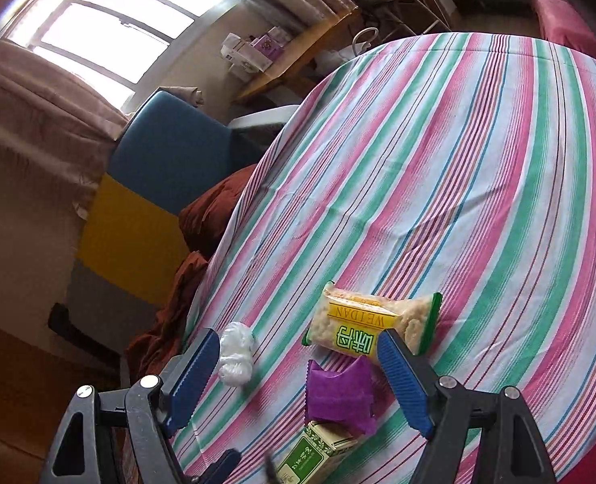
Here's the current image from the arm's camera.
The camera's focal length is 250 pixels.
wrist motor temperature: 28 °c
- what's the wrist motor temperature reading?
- the wrist motor temperature is 28 °c.
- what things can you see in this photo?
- there's a striped cloth with a clear and yellow snack packet, a purple packet, a green and cream box and a small white bundle on it, plus a chair, some rust-brown fabric, a wooden table, a curtain and a window.
- How far is the purple packet at 339,394 from me, looking through this camera?
- 142 millimeters.
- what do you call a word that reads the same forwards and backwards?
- it's called a palindrome.
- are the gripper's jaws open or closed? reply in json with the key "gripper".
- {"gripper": "open"}
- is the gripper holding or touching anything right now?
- it doesn't look like it's holding anything.
